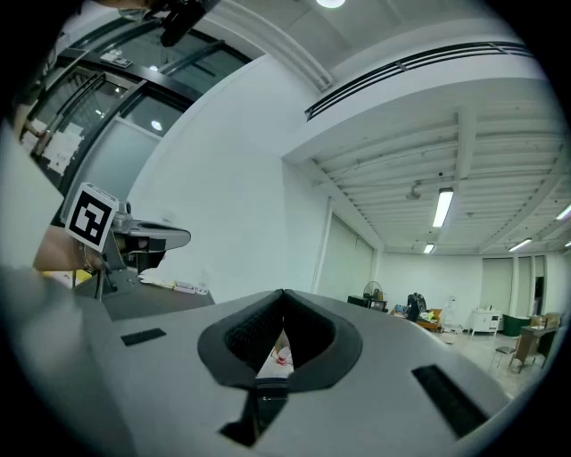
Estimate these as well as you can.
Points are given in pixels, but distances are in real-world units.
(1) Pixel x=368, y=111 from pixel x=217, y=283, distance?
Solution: 1.94 m
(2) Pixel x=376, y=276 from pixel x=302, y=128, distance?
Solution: 5.10 m
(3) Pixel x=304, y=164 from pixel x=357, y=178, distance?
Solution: 0.90 m
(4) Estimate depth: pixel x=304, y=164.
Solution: 1.81 m
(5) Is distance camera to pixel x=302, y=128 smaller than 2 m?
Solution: yep
